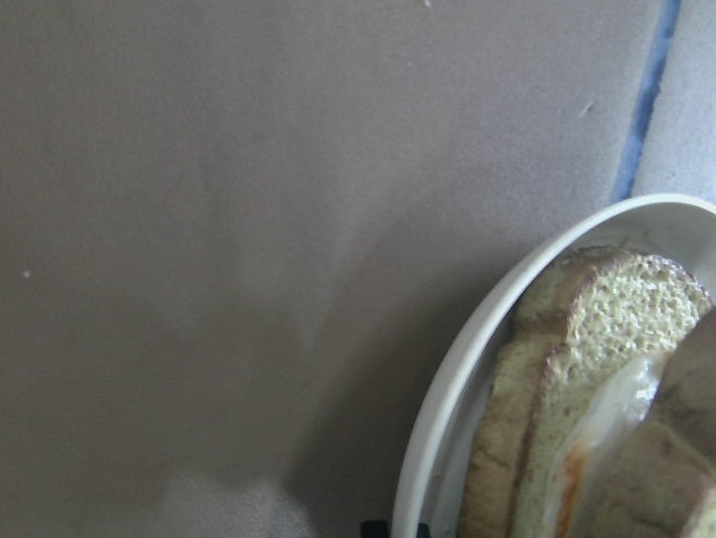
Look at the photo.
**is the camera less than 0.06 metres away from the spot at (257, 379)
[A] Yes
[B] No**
B

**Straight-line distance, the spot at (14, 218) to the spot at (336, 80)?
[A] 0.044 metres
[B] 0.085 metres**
B

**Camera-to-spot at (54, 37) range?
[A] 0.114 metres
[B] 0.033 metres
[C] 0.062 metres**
A

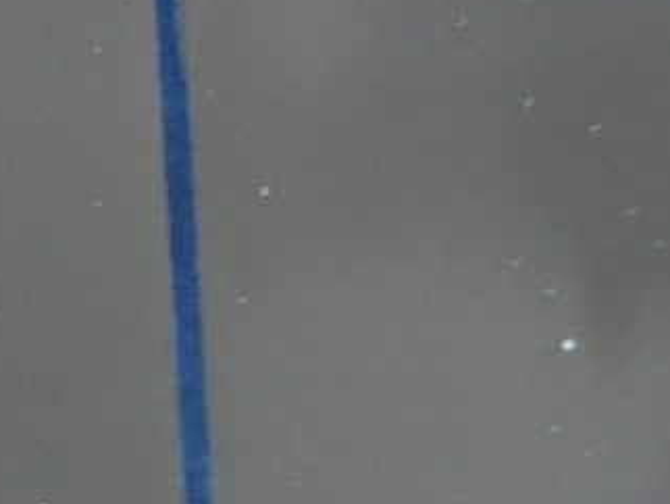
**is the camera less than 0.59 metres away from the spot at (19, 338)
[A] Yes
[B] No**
A

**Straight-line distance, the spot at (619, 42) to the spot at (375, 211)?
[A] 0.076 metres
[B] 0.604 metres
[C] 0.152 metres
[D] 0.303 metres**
A

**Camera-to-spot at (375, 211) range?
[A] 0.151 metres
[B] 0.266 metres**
B

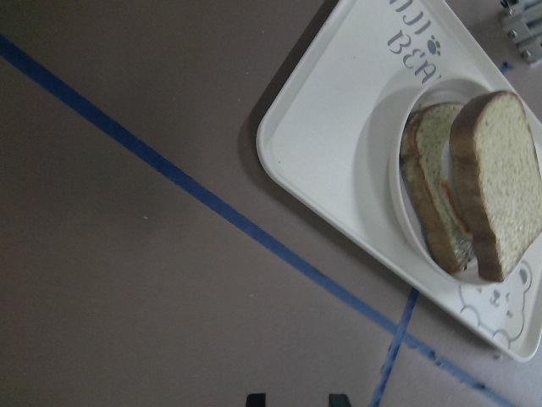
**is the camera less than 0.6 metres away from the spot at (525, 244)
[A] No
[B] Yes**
B

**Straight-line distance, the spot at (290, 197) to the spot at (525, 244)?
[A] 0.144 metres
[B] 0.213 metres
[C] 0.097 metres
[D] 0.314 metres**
B

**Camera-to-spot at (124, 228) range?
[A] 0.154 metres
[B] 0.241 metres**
B

